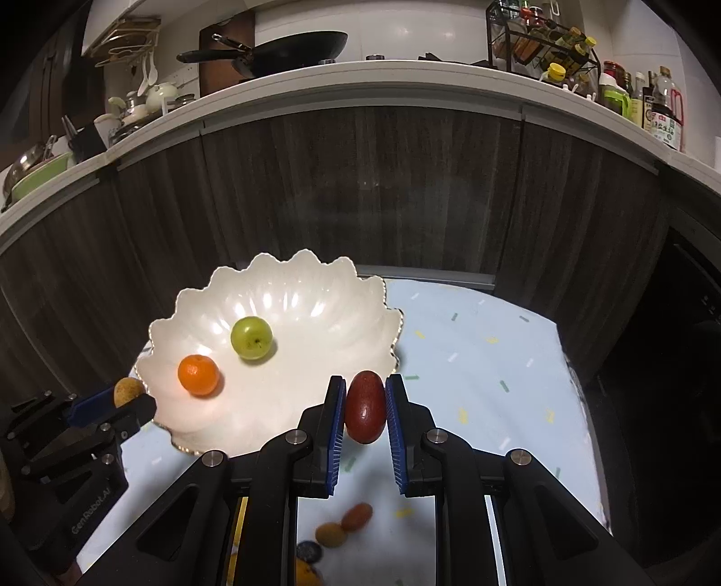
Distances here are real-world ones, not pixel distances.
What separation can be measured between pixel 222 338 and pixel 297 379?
125 mm

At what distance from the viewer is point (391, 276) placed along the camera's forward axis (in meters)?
0.543

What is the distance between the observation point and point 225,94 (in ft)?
1.081

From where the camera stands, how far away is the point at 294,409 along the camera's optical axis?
0.252m

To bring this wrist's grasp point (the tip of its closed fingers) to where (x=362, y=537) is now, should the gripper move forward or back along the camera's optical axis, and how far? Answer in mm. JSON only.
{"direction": "forward", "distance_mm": 33}

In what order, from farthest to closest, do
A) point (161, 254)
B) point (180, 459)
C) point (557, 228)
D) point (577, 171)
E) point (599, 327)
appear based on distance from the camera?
1. point (161, 254)
2. point (599, 327)
3. point (557, 228)
4. point (577, 171)
5. point (180, 459)

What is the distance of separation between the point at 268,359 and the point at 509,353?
0.924 ft

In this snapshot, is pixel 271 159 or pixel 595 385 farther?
pixel 595 385

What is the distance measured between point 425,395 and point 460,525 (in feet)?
0.763

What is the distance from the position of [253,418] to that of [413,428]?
21.7 cm

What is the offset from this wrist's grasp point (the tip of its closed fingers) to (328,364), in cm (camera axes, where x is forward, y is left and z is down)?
(16.7, 4.0, 2.2)

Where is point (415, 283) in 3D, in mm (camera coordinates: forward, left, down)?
(409, -75, -41)

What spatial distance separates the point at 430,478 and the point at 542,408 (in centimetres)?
24.5

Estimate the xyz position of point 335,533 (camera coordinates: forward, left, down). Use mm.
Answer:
(155, 21, 163)

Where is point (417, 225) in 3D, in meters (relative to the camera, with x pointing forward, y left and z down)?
(0.481, -0.095, -0.155)

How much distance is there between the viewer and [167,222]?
543 mm

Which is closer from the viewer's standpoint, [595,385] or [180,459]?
[180,459]

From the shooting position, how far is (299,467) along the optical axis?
6.4 cm

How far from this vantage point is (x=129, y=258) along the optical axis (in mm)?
597

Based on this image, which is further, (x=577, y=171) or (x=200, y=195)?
(x=200, y=195)

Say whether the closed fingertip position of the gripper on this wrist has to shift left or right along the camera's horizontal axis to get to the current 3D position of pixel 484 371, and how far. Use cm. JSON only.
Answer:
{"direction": "right", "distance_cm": 13.1}

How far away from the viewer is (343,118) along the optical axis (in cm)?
37.3

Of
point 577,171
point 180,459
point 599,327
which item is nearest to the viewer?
point 180,459

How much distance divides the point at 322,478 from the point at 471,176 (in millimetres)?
474

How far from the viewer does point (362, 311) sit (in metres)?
0.315

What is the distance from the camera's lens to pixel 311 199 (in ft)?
1.565

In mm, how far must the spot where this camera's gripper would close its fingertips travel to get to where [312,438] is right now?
58
